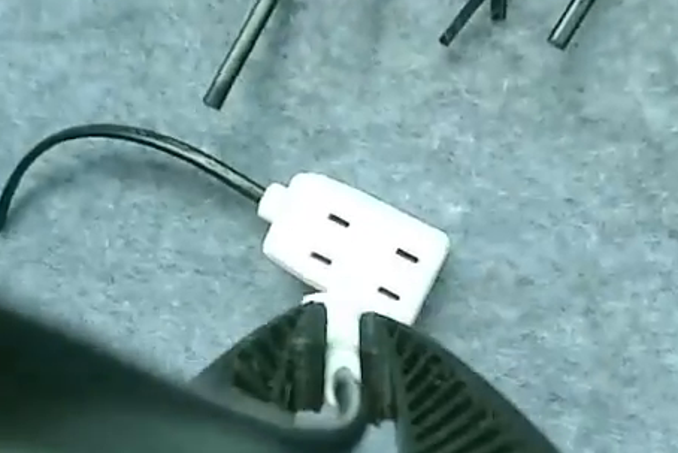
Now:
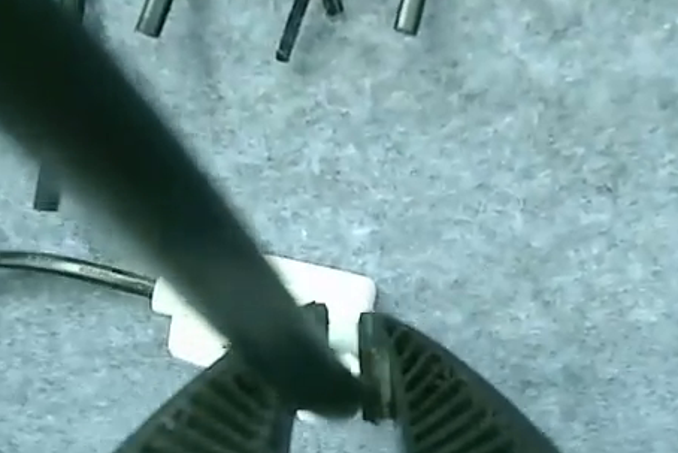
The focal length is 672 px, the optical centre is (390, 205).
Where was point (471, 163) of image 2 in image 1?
[567, 178]
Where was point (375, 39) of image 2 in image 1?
[523, 51]
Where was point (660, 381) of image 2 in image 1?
[676, 431]
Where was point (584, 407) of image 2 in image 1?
[600, 436]
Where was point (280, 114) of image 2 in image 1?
[421, 90]
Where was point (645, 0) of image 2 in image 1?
out of view
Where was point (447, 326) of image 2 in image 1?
[500, 320]
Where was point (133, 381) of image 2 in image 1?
[210, 290]
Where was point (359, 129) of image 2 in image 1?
[483, 121]
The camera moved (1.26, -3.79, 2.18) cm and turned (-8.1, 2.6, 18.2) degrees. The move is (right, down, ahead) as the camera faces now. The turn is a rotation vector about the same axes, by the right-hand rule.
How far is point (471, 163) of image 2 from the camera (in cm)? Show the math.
Same point in image 1: (567, 178)
Lens distortion: small
With the camera's turn undone = (567, 178) rotated by (8.1, -2.6, -18.2) degrees = (506, 34)
Shift in y = 34 - 163 = -129 px
Pixels from centre = 34 - 205 = -171 px
Depth = (focal length * move down - pixels from centre * move ahead) / shift = (672 * (-3.79) - (-171) * 2.18) / (-129) = (-2546.88 - (-372.78)) / (-129) = -2174.1 / (-129) = 16.9 cm
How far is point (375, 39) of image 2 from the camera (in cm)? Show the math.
Same point in image 1: (523, 51)
Lens distortion: small
With the camera's turn undone = (523, 51) rotated by (8.1, -2.6, -18.2) degrees = (425, -81)
Shift in y = -81 - 39 = -120 px
Pixels from centre = -81 - 205 = -286 px
Depth = (focal length * move down - pixels from centre * move ahead) / shift = (672 * (-3.79) - (-286) * 2.18) / (-120) = (-2546.88 - (-623.48)) / (-120) = -1923.4 / (-120) = 16.0 cm
